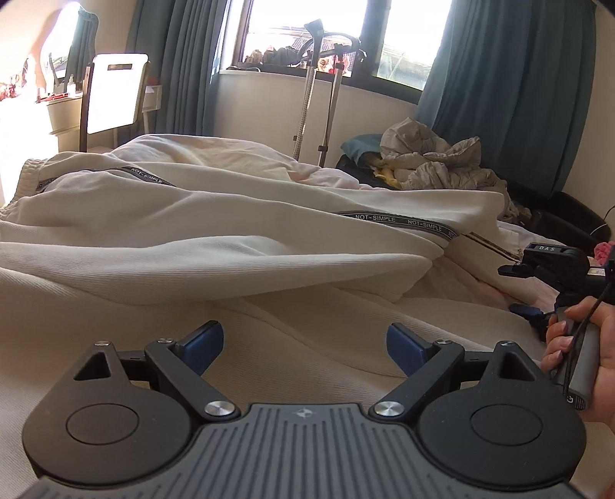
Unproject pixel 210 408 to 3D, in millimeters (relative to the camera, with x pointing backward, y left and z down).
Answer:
(-61, 23, 37)

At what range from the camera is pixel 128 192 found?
0.729 ft

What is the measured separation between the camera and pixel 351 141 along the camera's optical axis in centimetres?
136.0

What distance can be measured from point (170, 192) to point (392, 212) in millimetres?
232

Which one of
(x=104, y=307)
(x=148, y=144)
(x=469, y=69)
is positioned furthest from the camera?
(x=469, y=69)

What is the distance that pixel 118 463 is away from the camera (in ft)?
0.12

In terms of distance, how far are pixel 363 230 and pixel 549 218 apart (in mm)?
1183

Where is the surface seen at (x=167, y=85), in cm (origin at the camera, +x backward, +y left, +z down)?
(-139.5, 84.3, -105.7)

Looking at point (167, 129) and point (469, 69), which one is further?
point (167, 129)

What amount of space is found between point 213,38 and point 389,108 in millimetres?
1102

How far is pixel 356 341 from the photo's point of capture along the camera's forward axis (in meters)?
0.19

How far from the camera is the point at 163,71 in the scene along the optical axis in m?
1.36

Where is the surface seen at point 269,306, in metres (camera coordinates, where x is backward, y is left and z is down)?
(-0.185, 0.023, 0.032)

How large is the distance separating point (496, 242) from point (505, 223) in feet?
0.47

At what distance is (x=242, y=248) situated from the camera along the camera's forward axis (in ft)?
0.61

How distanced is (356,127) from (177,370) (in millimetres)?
1697

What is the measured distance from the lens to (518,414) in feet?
0.16

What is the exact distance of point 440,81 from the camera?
1.21 meters

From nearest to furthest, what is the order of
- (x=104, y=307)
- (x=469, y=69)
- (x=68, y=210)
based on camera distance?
1. (x=104, y=307)
2. (x=68, y=210)
3. (x=469, y=69)

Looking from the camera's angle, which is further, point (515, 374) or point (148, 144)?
point (148, 144)

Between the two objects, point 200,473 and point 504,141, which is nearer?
point 200,473

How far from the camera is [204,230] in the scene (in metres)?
0.24

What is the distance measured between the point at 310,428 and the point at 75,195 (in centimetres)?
27.2
